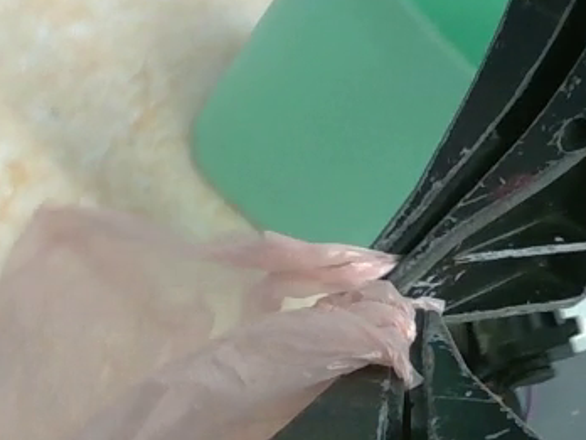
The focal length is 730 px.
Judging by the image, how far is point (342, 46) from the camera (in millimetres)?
439

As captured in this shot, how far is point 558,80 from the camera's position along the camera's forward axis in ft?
0.609

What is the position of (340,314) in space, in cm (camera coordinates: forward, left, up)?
(13.5, -0.9, -1.7)

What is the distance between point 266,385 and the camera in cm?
13.2

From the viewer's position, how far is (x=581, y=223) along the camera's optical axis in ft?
0.660

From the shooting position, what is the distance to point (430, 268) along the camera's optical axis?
0.615ft

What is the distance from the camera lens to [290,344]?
0.131 metres

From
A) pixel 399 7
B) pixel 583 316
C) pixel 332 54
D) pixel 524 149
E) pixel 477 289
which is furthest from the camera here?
pixel 583 316

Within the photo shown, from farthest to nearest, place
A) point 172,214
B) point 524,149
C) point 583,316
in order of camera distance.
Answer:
point 172,214
point 583,316
point 524,149

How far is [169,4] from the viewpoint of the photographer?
662mm

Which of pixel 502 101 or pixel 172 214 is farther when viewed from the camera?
pixel 172 214

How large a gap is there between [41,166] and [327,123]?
205mm

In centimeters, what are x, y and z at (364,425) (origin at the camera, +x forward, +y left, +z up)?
(8.6, -0.9, -2.5)

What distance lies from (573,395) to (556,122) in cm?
60.0

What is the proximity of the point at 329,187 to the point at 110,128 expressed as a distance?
0.579ft

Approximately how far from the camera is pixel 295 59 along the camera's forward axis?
0.472 metres

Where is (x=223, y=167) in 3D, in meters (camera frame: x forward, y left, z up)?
(0.577, 0.051, 0.040)

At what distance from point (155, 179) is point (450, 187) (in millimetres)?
414

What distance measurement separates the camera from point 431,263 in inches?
7.30

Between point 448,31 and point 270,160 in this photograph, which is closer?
point 270,160

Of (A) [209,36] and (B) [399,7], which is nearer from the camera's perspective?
(B) [399,7]

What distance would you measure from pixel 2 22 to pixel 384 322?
0.525 meters
